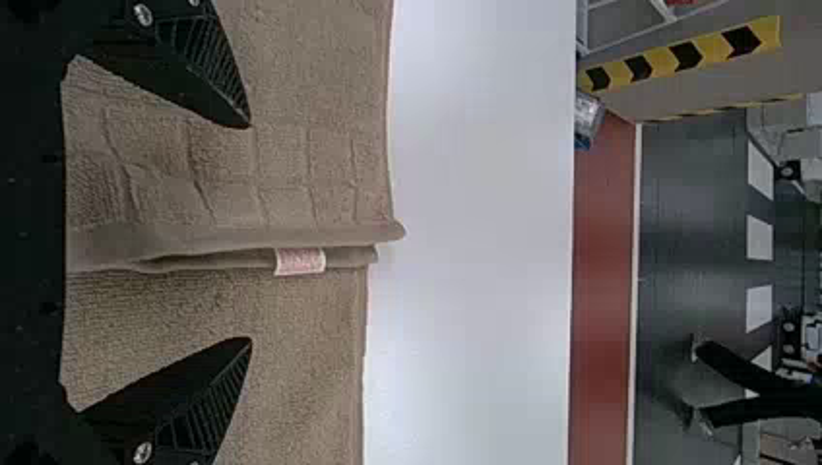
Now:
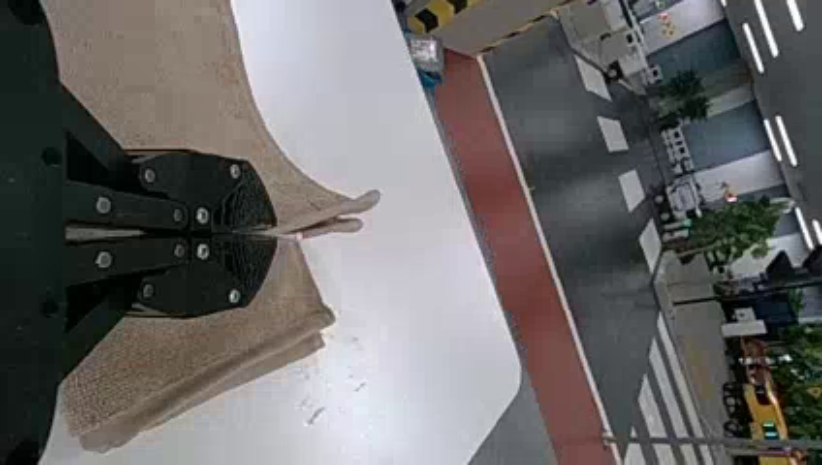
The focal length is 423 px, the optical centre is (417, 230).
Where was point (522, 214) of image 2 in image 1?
[621, 303]
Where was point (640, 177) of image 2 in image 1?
[774, 295]
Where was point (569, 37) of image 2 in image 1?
[749, 119]
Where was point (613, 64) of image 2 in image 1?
[792, 162]
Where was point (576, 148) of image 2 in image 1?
[710, 243]
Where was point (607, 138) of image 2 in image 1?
[750, 242]
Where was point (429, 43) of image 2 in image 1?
[590, 105]
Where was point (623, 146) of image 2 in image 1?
[766, 255]
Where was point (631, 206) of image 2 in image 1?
[750, 326]
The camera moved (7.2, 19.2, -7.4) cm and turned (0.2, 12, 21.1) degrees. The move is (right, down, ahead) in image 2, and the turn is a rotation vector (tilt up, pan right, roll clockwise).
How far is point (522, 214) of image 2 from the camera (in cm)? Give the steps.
In image 1: (621, 303)
Lens distortion: small
Without the rotation = (621, 303) rotated by (-0.2, -12, -21.1) degrees = (534, 242)
Shift in y = 242 - 214 = 28 px
Pixels from centre = 242 - 230 = 12 px
Depth = (focal length * move down - pixels from centre * move ahead) / shift = (423 * 19.2 - 12 * (-7.4)) / 28 = (8121.6 - (-88.8)) / 28 = 8210.4 / 28 = 293.2 cm
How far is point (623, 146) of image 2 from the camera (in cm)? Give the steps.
In image 1: (766, 255)
Lens distortion: small
Without the rotation = (766, 255) rotated by (-0.2, -12, -21.1) degrees = (627, 157)
Shift in y = 157 - 146 = 11 px
Pixels from centre = 157 - 230 = -73 px
Depth = (focal length * move down - pixels from centre * move ahead) / shift = (423 * 19.2 - (-73) * (-7.4)) / 11 = (8121.6 - 540.2) / 11 = 7581.4 / 11 = 689.2 cm
